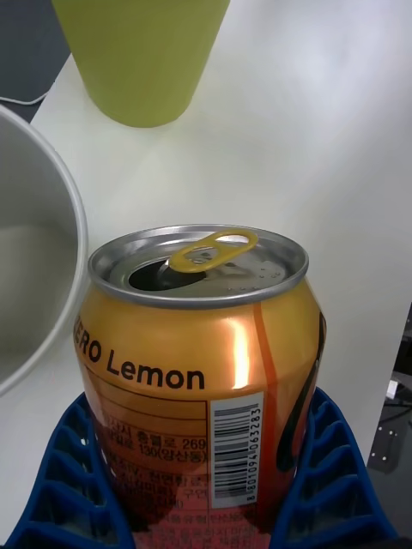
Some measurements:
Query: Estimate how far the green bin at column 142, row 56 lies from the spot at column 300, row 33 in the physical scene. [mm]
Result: My estimate is 371mm.
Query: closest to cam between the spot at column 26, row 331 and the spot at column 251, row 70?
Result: the spot at column 26, row 331
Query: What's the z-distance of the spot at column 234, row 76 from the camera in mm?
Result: Maybe 517mm.
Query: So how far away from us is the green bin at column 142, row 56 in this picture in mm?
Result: Estimated at 323mm.
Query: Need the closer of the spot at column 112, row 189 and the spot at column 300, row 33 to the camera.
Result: The spot at column 112, row 189 is nearer.
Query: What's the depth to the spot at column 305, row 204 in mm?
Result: Close to 507mm.
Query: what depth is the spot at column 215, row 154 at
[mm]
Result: About 492mm from the camera.
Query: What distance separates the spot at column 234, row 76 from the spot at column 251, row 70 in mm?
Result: About 32mm.
